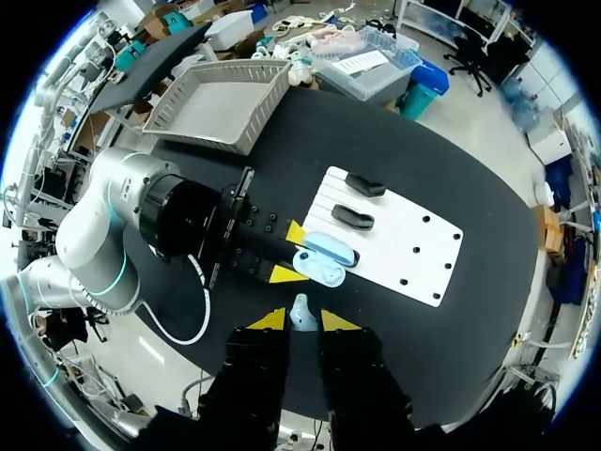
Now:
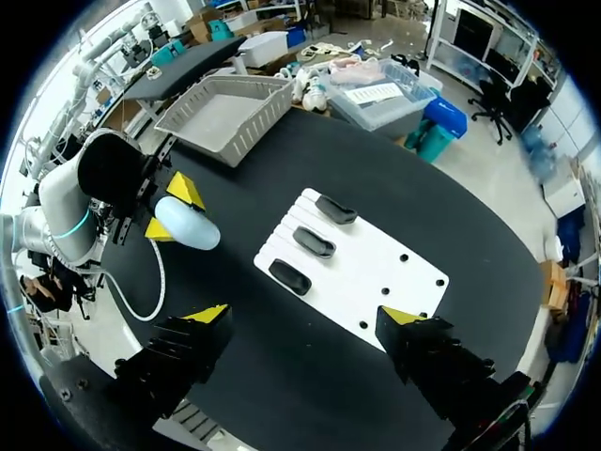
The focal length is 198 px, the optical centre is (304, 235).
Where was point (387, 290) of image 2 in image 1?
[417, 249]
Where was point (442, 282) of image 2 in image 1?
[458, 235]
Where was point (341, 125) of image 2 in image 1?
[341, 99]
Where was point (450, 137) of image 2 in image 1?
[433, 95]
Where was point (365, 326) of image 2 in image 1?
[406, 282]
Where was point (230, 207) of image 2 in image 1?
[255, 196]
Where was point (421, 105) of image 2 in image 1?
[408, 71]
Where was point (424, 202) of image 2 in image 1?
[434, 167]
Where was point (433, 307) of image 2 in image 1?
[454, 258]
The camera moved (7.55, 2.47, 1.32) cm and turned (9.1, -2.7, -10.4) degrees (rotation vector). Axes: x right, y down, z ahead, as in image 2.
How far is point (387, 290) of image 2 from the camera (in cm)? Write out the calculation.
Match in image 1: (417, 249)
Lens distortion: too large to triangulate
Estimated depth ≈ 27.3 cm
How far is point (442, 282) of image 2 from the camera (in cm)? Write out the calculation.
Match in image 1: (458, 235)
Lens distortion: too large to triangulate
Estimated depth ≈ 26.1 cm
